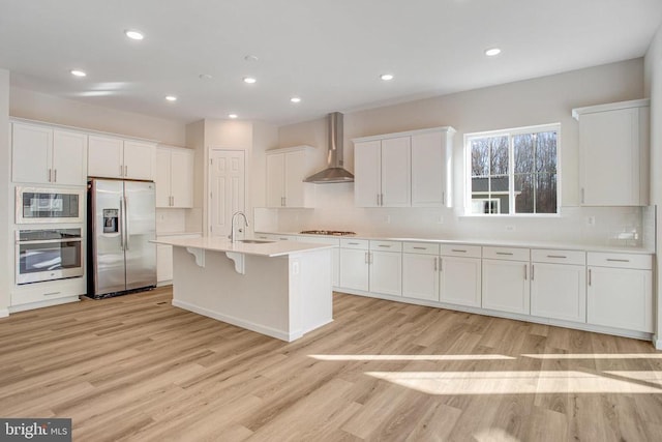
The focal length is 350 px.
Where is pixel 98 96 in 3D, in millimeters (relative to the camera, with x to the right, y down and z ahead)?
(-3420, -1828, 5125)

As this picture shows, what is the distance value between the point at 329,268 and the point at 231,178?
3306 mm

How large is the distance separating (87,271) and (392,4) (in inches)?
207

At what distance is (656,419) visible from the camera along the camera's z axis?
6.99ft

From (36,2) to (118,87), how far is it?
1.97 metres

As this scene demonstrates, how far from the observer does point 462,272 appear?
14.4 ft

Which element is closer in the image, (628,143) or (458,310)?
(628,143)

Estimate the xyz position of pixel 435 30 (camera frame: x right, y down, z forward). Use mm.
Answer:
(991, -1796, 3283)

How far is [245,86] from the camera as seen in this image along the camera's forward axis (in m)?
4.74

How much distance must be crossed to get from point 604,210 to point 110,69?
19.8ft

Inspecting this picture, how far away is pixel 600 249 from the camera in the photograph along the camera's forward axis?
3.56 m

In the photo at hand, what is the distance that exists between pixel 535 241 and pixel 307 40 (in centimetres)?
358

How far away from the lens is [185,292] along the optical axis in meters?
4.57

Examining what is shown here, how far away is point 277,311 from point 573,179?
12.5 ft

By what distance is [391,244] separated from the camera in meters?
4.95

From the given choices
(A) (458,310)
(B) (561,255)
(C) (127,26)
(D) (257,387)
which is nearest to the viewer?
(D) (257,387)

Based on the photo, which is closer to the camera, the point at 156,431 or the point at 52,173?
the point at 156,431

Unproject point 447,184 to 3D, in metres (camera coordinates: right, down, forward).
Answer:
(1.61, -0.50, 4.82)

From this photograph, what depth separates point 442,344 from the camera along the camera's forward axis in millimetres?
3365

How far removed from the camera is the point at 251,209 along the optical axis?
6.49 meters

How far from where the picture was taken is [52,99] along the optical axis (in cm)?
508

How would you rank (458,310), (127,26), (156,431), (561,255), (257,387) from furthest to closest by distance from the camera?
(458,310) > (561,255) > (127,26) > (257,387) > (156,431)
